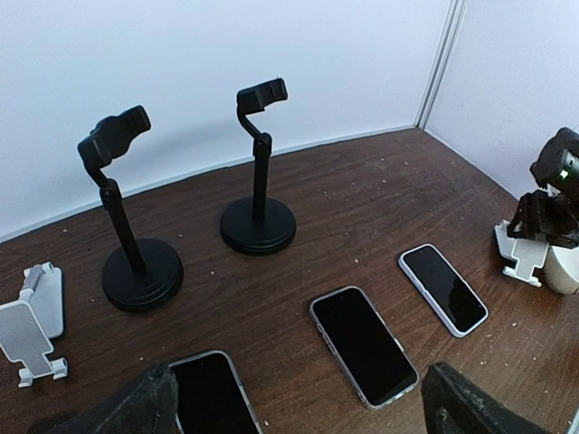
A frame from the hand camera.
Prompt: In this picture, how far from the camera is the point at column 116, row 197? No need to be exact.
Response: Around 266 mm.

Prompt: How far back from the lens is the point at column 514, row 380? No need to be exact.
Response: Around 303 mm.

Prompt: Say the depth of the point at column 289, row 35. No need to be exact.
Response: Around 479 mm.

